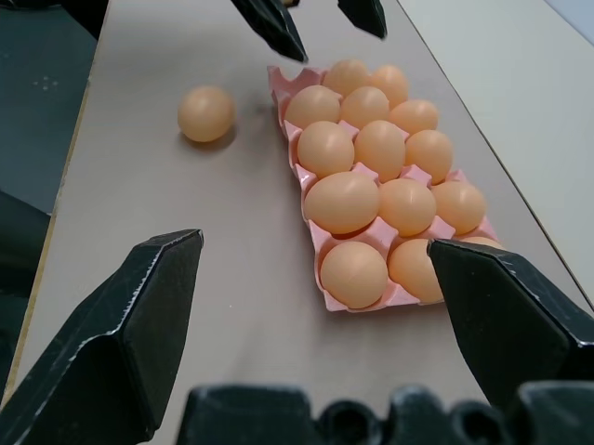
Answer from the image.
Farther one, the spot at (58, 219) or the spot at (294, 201)? spot at (294, 201)
What depth would a depth sensor at the camera report for the spot at (489, 249)? Use cm. No need to be exact. 8
camera to the spot at (193, 121) distance pls
Use cm. No need to be exact. 26
Estimate the distance between the camera and the spot at (165, 171). Use cm. No need to be exact. 26
What's the camera's distance to the spot at (454, 309)? Use cm. No need to be exact. 9
What's the distance between the spot at (294, 201) and the spot at (193, 121)? Use cm. No need to be exact. 9
Camera-to-spot at (192, 115) range? Use cm. No need to be exact. 26
how far is the spot at (165, 171) from the spot at (192, 115) in real life
Use cm. No need to be exact. 5
